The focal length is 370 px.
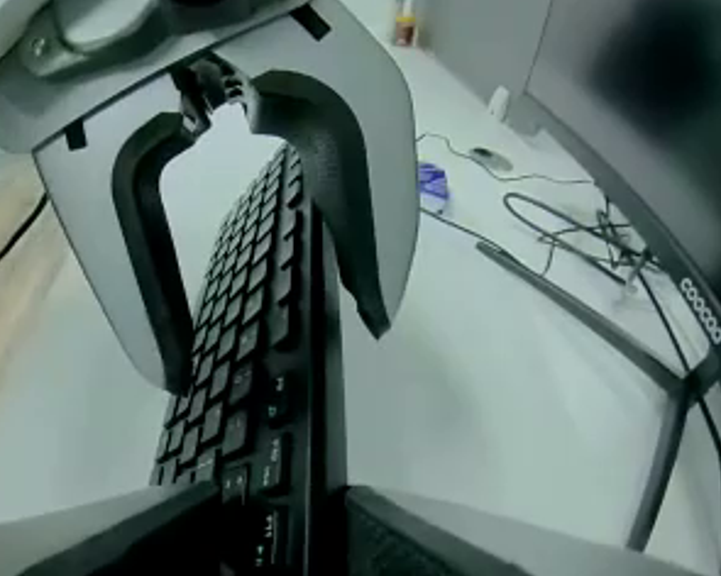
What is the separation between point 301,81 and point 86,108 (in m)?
0.062

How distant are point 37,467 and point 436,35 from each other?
1161 millimetres

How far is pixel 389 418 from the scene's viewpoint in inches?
8.67

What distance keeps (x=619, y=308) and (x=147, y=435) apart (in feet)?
1.348

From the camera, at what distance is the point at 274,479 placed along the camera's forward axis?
0.326 ft

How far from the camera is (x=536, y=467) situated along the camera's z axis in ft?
0.703

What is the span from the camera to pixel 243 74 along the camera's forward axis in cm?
9.4

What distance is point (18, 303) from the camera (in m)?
1.047

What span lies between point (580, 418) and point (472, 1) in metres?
0.864

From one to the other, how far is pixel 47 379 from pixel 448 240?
0.351m

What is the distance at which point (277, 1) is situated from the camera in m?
0.086

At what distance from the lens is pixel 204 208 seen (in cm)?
32.7

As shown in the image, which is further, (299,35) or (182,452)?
(182,452)

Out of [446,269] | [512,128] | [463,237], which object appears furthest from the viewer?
[512,128]

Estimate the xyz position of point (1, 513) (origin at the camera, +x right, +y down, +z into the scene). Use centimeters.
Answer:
(-18.4, 12.2, 11.7)

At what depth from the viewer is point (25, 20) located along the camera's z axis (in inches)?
2.28

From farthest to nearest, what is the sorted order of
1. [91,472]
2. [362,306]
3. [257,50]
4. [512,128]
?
[512,128], [91,472], [362,306], [257,50]

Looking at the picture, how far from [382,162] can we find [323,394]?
75 millimetres

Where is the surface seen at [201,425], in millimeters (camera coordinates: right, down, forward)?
(-61, 55, 129)

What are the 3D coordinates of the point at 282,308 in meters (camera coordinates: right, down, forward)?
(-0.028, 0.007, 0.131)

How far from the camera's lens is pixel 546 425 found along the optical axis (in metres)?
0.236

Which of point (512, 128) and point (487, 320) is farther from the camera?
point (512, 128)

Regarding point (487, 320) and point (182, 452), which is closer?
point (182, 452)
